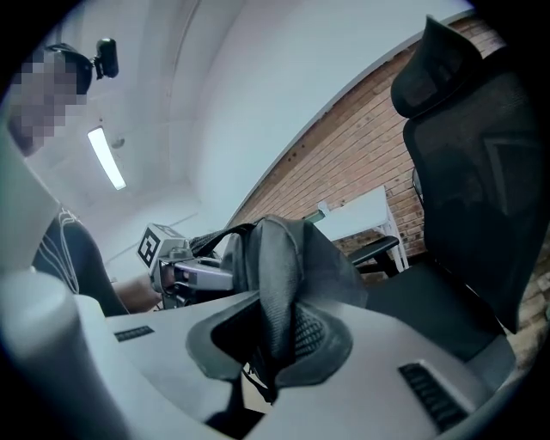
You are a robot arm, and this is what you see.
less depth (the surface at column 238, row 158 vs the surface at column 329, row 191) ... the surface at column 329, row 191
depth reading for the surface at column 242, row 191 ... 1.60 metres
deeper object, the surface at column 175, row 131 vs the surface at column 176, row 282 ... the surface at column 175, row 131
closer: the surface at column 305, row 155 or the surface at column 214, row 131 ... the surface at column 305, row 155
